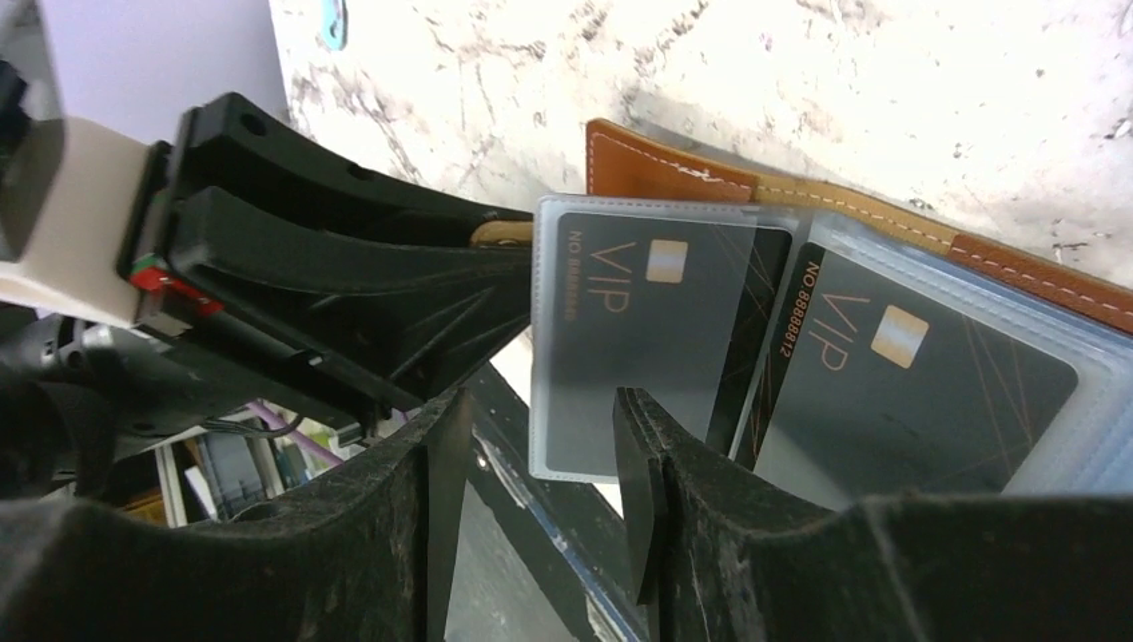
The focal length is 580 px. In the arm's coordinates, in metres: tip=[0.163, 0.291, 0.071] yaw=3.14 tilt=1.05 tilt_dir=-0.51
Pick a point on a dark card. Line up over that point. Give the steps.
Dark card: pixel (910, 401)
Spot straight below the gripper: (594, 378)
Gap right in the picture: about 0.067 m
Gap up in the picture: about 0.017 m, ignoring height (the point only appears below the landing spot because of the viewpoint)
Picture right, in the arm's axes = (cos(yaw), sin(yaw)) = (cos(3.14), sin(3.14)) = (-1.000, 0.002)
Picture up, in the arm's axes = (-sin(yaw), cos(yaw)) = (-0.002, -1.000)
Move = gap right * picture right + gap up * picture up = 0.067 * (-1.000, 0.002) + 0.017 * (-0.002, -1.000) = (-0.067, -0.017) m
New position = tip + move = (0.163, 0.291) + (-0.067, -0.017) = (0.096, 0.274) m
Length of the move = sqrt((-0.067)^2 + (-0.017)^2) = 0.069 m
Lined up to begin with (within 0.02 m)? 0.069 >= 0.02, so no
